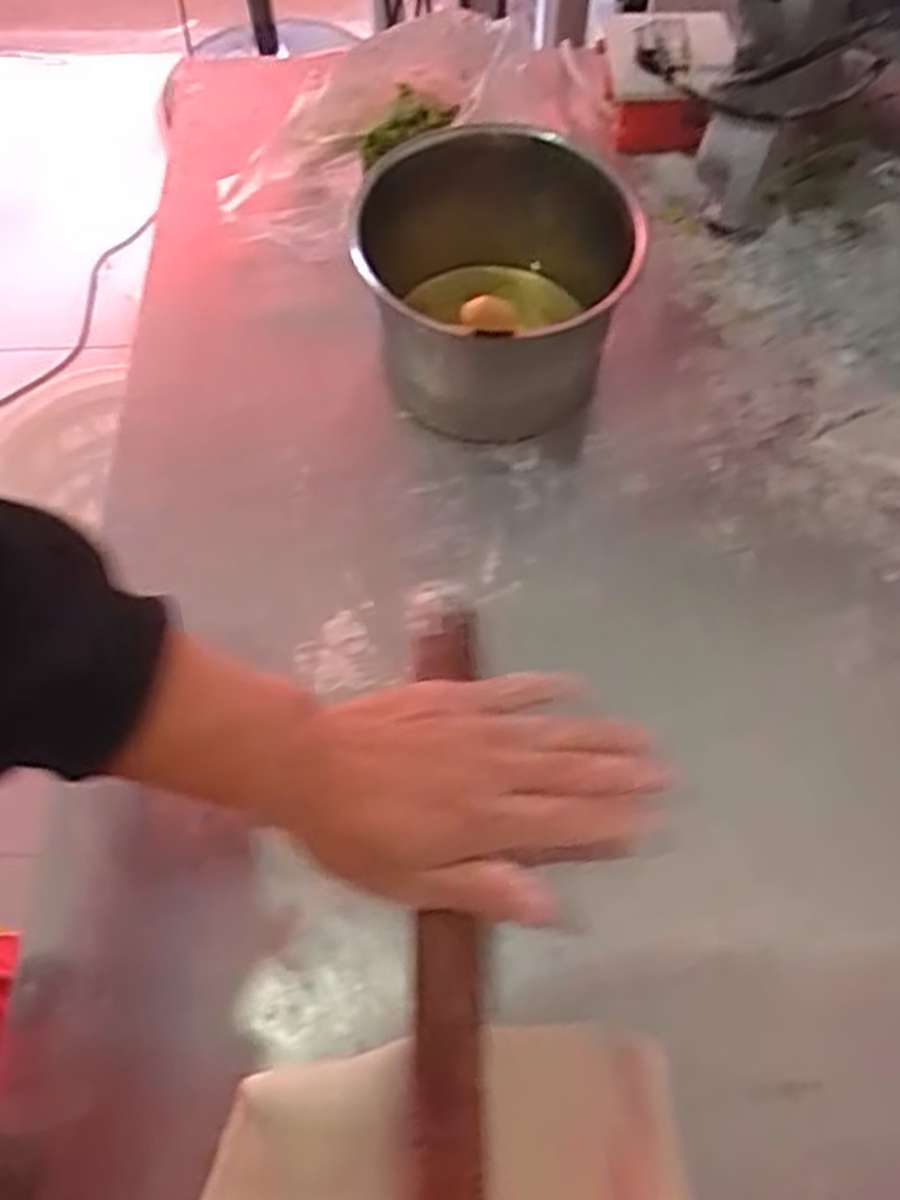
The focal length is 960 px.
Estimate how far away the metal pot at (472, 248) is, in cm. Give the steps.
Opposite edges: (499, 124), (499, 446)
Real size ≈ 18.5 cm
Apparent size = 446 − 124 = 322 px
Depth = focal length × real size ÷ apparent size = 960 × 18.5 ÷ 322 = 55.2 cm
